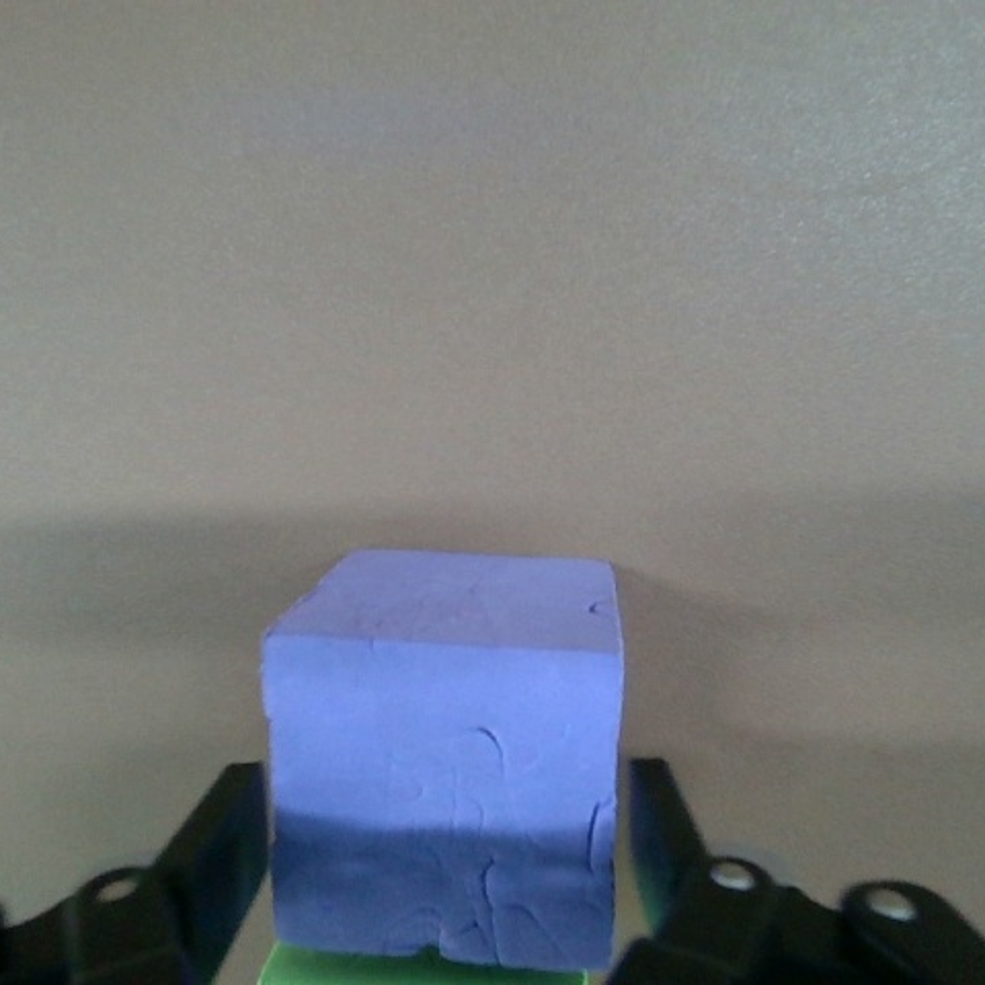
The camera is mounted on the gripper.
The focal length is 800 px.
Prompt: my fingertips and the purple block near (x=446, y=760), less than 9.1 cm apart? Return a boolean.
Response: true

